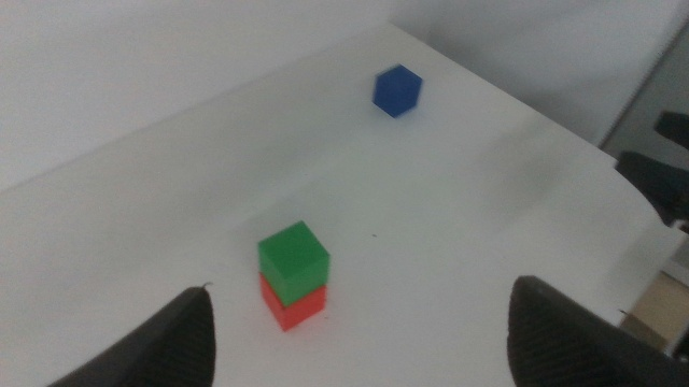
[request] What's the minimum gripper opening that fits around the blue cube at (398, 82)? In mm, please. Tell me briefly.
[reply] 72 mm or so.
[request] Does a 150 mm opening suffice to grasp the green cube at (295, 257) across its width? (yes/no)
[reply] yes
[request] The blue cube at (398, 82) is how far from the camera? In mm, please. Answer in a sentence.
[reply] The depth is 712 mm.
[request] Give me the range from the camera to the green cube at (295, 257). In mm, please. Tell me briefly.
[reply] Looks like 441 mm.
